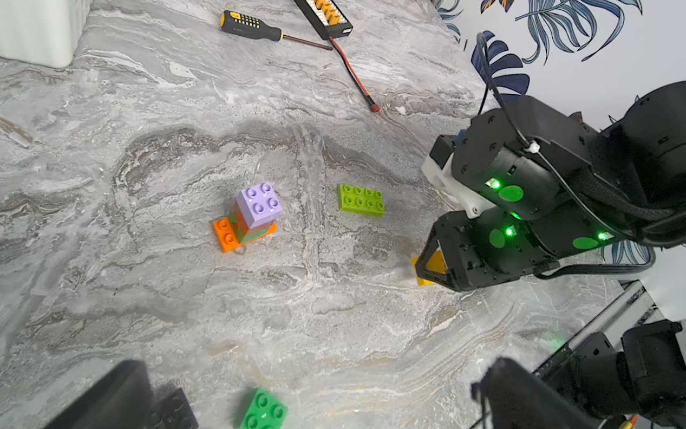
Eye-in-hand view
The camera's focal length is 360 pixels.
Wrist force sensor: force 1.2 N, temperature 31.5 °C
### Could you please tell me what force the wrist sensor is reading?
It reads 1.2 N.

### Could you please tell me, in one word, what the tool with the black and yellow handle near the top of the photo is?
Screwdriver

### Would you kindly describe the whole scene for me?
Several colourful toy bricks are spread over a marbled grey surface, with some of them stacked together. A black robot arm with green lights reaches in from the right, its gripper at a yellow brick. A hand tool and a white container are near the top edge.

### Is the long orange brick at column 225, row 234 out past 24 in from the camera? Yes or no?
no

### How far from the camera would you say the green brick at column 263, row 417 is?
It's 12.6 in away.

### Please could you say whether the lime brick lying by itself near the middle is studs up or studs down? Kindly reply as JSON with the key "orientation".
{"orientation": "studs up"}

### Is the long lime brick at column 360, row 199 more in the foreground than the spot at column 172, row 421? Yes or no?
no

